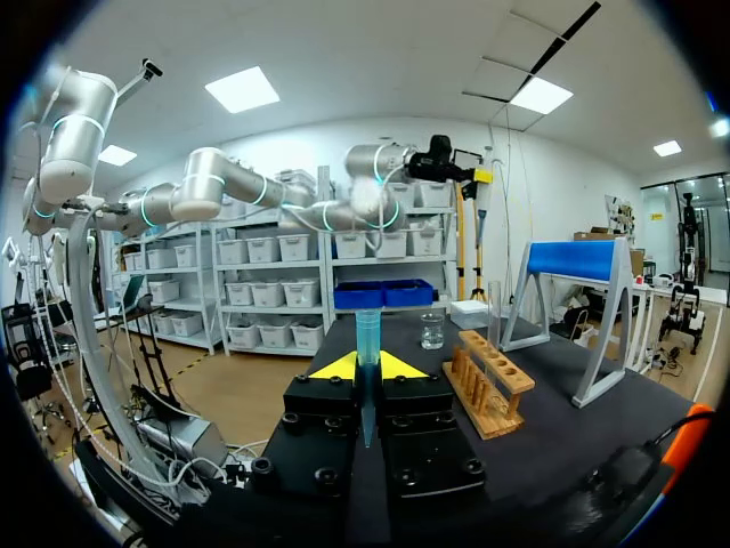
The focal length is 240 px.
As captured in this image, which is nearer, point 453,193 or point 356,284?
point 453,193

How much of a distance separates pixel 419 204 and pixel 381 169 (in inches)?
64.34

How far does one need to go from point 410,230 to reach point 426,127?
4.819 feet

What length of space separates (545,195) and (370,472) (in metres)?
3.488

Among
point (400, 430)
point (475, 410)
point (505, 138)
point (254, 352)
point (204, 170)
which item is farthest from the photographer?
point (505, 138)

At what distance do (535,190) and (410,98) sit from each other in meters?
1.952

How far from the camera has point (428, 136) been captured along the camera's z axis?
2.483 meters

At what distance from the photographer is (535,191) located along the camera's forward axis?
2.491m

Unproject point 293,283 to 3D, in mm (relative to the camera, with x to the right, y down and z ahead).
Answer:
(-669, 153, 2047)

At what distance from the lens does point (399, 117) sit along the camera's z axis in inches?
97.40

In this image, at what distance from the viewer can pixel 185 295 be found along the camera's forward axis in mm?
2572

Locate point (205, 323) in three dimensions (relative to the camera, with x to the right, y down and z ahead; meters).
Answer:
(-1.756, 0.615, 2.095)

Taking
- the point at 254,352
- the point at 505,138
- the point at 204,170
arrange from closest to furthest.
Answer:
the point at 204,170, the point at 254,352, the point at 505,138

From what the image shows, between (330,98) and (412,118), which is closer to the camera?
(330,98)

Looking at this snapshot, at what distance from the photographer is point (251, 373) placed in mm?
1801

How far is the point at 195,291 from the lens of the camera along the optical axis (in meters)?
2.574

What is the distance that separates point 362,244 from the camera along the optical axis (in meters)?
2.082

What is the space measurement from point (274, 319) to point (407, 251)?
159.3 cm

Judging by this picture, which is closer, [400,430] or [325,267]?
[400,430]

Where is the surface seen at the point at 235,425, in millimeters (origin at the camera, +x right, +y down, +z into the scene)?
(-841, 996, 1088)

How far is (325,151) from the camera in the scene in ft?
8.229

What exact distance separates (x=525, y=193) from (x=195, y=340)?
4.368m

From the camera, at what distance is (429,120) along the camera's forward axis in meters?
2.470
